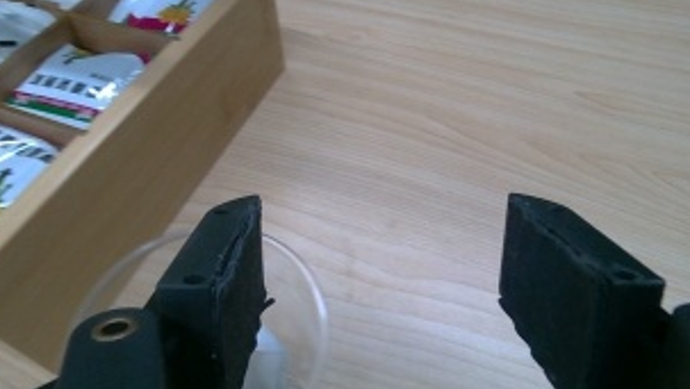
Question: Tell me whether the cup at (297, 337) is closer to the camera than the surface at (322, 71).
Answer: Yep.

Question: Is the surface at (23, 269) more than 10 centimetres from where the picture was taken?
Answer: Yep.

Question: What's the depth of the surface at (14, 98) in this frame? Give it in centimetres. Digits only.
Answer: 23.8

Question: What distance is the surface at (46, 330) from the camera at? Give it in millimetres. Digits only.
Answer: 202

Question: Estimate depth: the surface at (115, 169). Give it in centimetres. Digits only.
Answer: 21.4

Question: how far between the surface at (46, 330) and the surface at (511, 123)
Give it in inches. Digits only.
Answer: 10.6

